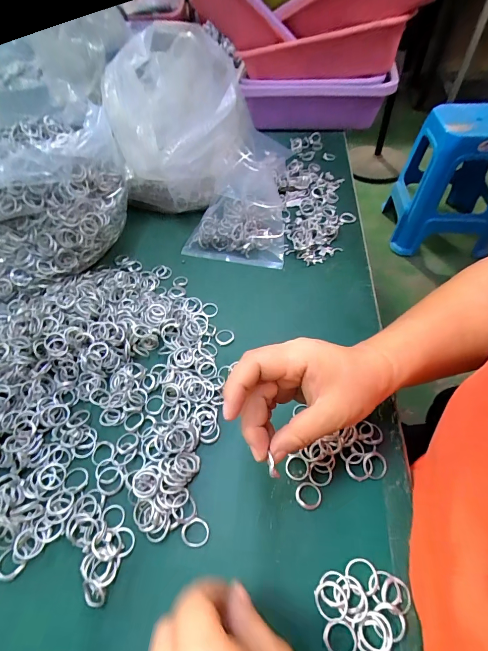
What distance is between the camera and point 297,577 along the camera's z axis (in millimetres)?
252

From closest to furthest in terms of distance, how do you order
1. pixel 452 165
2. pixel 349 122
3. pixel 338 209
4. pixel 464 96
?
pixel 338 209
pixel 349 122
pixel 452 165
pixel 464 96

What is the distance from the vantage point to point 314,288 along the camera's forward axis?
0.442 m

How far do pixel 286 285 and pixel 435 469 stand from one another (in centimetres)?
27.4

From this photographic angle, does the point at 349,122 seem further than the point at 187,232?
Yes

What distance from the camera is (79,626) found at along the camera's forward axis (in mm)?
245

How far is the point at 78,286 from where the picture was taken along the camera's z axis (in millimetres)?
419

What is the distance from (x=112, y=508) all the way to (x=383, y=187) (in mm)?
1708

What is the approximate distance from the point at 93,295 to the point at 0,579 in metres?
0.274

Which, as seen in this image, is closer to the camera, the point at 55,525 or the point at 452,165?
the point at 55,525

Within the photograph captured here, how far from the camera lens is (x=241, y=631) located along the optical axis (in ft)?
0.581

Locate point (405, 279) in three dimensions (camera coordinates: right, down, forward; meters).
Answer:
(0.638, -0.183, 1.345)

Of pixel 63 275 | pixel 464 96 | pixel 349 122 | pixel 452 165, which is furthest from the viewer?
pixel 464 96

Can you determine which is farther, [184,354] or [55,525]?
[184,354]

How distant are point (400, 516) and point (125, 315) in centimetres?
32.9

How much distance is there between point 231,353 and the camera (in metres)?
0.382

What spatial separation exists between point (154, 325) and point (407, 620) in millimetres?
335

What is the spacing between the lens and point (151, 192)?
528 millimetres

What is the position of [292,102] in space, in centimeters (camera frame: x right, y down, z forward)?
(8.8, -40.1, 61.0)

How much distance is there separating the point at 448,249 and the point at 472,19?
97.7 centimetres

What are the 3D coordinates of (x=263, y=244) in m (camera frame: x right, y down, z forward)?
(0.027, -0.112, 0.468)

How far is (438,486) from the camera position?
227 millimetres

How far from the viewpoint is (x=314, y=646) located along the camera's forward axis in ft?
0.749
